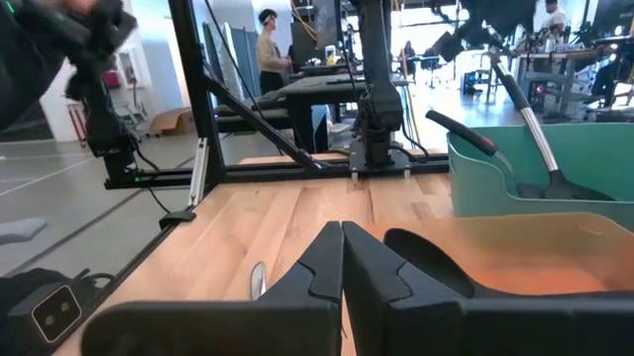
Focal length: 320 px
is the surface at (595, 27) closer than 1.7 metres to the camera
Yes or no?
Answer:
no
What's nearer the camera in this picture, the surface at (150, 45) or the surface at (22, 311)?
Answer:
the surface at (22, 311)
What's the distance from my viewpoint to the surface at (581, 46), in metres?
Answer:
approx. 3.37 metres
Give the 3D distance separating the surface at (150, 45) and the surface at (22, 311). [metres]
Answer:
approx. 5.22 metres
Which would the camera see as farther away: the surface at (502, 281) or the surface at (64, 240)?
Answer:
the surface at (64, 240)
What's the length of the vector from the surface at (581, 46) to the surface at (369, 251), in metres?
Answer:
approx. 4.56 metres
